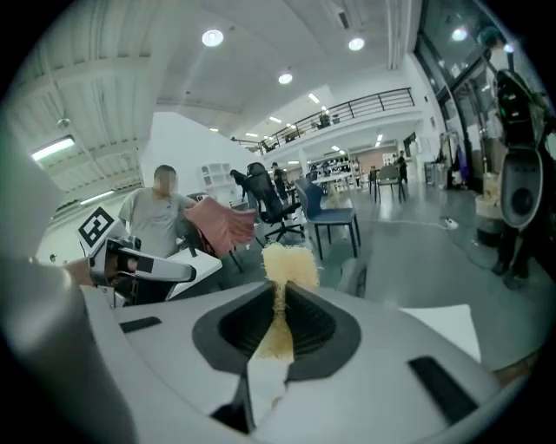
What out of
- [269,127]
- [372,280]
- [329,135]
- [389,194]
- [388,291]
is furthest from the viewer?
[269,127]

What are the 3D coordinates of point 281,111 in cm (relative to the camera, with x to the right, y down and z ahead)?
(9.1, -473.7, 475.2)

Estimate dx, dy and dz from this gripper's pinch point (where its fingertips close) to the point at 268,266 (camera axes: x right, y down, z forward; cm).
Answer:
(-0.3, -1.3, 0.2)

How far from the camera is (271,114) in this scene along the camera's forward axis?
15.814 ft

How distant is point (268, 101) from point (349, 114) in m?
3.194

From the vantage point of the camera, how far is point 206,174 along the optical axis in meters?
3.130

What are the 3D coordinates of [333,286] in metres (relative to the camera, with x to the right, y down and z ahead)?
(0.411, 0.515, 0.908)

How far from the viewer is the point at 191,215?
3.741 ft

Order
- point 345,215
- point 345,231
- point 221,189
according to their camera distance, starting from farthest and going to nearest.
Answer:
point 221,189, point 345,231, point 345,215

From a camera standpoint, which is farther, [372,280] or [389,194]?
[389,194]

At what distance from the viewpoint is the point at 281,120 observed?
5.106 metres

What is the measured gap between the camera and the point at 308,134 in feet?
15.591

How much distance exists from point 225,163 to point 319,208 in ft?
11.431

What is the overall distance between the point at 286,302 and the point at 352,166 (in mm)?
5248

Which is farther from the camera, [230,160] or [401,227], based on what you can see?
[230,160]

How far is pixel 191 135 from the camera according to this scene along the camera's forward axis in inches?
106.96

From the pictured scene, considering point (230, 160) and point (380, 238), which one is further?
point (230, 160)

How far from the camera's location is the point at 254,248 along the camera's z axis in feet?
6.210

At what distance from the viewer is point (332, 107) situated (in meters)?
3.845

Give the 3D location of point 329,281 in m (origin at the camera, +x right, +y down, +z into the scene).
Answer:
(0.404, 0.499, 0.971)

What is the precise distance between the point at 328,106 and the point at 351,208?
5252 mm

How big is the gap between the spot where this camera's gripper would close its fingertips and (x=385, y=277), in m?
1.164

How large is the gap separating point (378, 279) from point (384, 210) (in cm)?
170.9

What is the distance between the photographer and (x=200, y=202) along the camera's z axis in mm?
1071

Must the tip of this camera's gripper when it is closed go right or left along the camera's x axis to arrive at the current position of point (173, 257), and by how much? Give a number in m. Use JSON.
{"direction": "left", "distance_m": 0.917}

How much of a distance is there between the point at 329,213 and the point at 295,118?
5660mm

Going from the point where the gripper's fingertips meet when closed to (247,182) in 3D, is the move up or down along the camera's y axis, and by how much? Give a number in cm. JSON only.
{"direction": "up", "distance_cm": 54.7}
